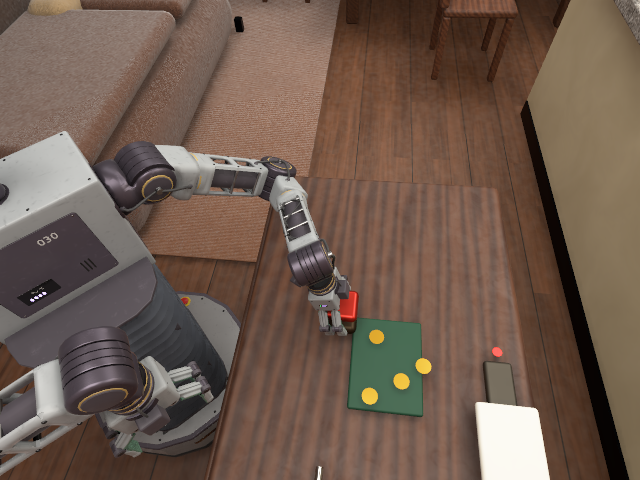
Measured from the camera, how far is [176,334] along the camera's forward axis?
1.04 m

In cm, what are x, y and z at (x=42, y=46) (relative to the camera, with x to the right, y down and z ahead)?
(-147.4, -102.8, 216.1)

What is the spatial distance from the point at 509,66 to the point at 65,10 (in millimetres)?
2892

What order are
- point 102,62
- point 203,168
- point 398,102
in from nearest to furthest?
point 203,168, point 102,62, point 398,102

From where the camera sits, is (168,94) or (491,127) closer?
(168,94)

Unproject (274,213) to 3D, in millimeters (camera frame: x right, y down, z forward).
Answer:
(-139, -81, 1242)

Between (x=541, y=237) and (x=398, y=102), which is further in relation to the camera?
(x=398, y=102)

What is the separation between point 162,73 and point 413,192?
1.75 m

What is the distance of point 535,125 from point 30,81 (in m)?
2.71

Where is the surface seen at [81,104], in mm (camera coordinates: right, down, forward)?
(-1089, -619, 1858)

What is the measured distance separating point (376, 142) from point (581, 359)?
1566 millimetres

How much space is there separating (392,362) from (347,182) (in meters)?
0.59

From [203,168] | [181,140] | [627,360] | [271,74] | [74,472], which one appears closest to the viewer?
[203,168]

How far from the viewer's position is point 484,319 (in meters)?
1.02

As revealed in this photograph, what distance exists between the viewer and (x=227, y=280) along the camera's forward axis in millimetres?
2012

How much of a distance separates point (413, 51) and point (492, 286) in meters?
2.54

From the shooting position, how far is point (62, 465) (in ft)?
5.17

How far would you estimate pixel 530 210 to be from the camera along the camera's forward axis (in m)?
2.18

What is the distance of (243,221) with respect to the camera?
2196 millimetres

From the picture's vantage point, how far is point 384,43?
315.2 centimetres

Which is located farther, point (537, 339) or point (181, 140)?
point (181, 140)

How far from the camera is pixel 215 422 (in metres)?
1.42

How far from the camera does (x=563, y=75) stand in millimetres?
2081
